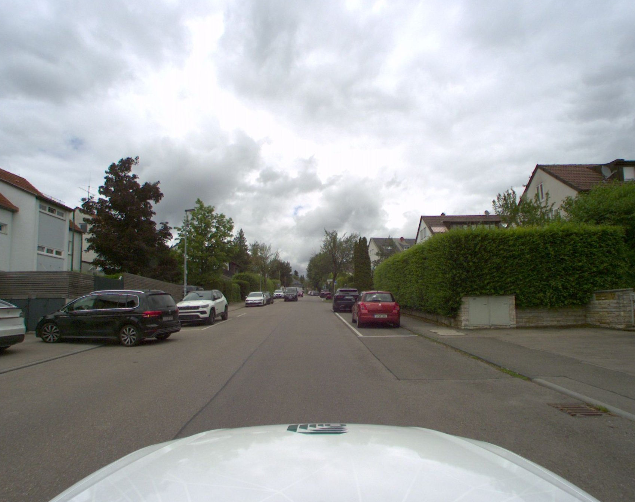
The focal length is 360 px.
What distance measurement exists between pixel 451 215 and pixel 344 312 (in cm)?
3603

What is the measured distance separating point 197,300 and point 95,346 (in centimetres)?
619

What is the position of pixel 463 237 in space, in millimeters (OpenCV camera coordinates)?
(5397, -465, 13596)

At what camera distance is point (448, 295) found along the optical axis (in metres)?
13.5

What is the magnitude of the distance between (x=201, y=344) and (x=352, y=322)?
7926 millimetres

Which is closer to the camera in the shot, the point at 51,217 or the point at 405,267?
the point at 405,267

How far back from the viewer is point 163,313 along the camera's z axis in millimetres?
10667

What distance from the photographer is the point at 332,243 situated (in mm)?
46782

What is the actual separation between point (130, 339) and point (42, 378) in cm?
338

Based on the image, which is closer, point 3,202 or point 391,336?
point 391,336

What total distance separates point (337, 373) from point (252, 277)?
172 feet

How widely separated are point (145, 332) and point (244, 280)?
39150 millimetres

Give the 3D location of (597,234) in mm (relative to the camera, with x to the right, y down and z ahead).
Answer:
(10481, -568, 13898)

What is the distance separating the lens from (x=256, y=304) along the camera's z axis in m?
34.3

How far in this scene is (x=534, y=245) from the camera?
1371 cm

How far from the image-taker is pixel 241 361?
7.65 meters

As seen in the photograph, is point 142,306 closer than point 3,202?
Yes

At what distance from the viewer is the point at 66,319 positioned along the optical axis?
10865 mm

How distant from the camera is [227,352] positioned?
28.9 ft

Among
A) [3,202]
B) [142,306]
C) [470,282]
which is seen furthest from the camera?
[3,202]

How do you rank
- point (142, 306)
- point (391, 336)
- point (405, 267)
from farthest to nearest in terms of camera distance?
point (405, 267) → point (391, 336) → point (142, 306)

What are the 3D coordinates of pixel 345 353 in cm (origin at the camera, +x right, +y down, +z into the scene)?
(65, 243, 848)

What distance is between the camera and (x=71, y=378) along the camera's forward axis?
642cm
